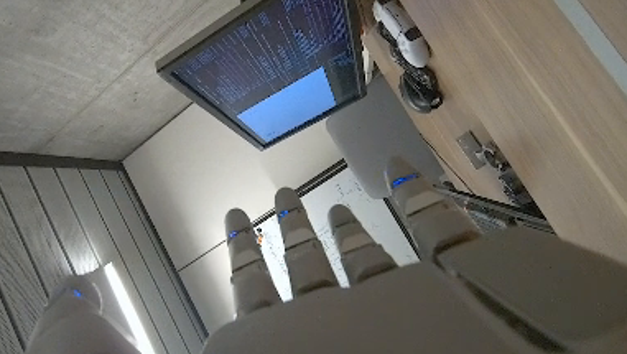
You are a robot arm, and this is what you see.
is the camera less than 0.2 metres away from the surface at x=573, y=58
No.
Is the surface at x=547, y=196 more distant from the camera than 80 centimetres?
No.
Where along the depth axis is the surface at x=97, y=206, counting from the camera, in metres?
2.021 metres.
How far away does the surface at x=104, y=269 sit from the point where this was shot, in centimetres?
167.9 centimetres.
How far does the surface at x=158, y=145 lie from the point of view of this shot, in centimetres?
248.6 centimetres.
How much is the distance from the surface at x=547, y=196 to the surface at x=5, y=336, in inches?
65.6 inches.
